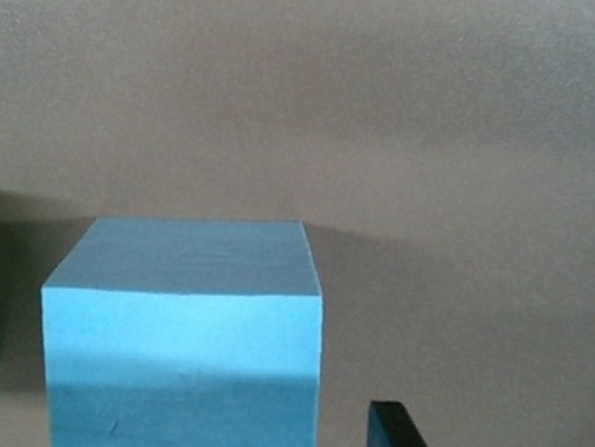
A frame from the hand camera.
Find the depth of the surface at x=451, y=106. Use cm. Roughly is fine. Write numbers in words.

twenty centimetres

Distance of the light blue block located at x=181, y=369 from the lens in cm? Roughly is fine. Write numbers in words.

fifteen centimetres

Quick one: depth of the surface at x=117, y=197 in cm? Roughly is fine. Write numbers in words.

twenty centimetres

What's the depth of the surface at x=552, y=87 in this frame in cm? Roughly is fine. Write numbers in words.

twenty centimetres

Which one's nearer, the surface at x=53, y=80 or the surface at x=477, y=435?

the surface at x=53, y=80

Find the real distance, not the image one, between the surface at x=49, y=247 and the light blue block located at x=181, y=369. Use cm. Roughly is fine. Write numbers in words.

eight centimetres

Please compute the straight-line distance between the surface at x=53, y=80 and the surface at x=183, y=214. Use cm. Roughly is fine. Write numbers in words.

five centimetres

